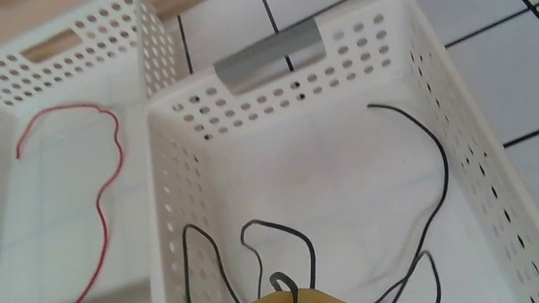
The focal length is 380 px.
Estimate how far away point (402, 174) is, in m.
0.289
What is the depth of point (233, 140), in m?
0.341
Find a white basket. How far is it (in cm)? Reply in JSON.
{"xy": [290, 151], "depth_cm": 32.5}
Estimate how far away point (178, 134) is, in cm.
31.2
